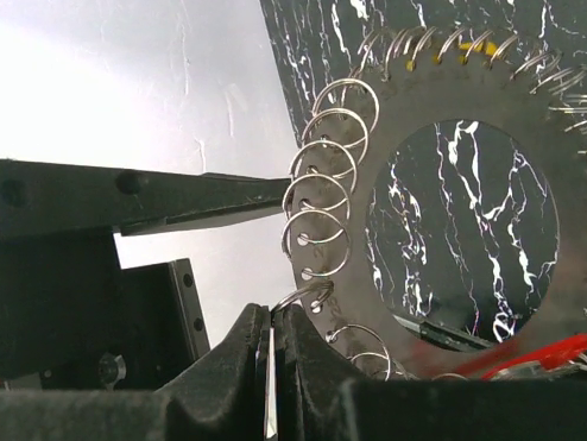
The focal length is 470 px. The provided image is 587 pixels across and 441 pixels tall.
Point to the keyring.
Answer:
[474, 95]

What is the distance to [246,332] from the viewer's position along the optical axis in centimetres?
11.0

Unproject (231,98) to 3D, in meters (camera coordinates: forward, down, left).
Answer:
(0.750, -0.193, 0.099)

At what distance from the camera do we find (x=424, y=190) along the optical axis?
47.6 cm

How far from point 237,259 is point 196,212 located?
0.63 m

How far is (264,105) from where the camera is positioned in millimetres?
771

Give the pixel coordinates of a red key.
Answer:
[535, 358]

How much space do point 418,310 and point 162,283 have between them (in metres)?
0.41

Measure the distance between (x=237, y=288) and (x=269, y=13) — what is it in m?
0.43

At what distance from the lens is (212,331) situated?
0.77m

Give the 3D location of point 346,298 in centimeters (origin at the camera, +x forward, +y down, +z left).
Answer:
(16.8, 2.8, -1.9)

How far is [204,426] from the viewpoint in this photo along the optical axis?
0.04 meters

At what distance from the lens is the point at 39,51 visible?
0.65 m

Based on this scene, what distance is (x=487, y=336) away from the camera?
1.457ft

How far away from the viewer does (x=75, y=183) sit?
137 mm

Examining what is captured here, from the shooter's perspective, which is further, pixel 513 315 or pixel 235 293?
pixel 235 293

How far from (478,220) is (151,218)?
33.8 cm

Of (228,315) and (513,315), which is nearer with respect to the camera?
(513,315)

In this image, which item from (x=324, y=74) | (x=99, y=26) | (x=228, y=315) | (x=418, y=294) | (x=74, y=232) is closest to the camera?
(x=74, y=232)
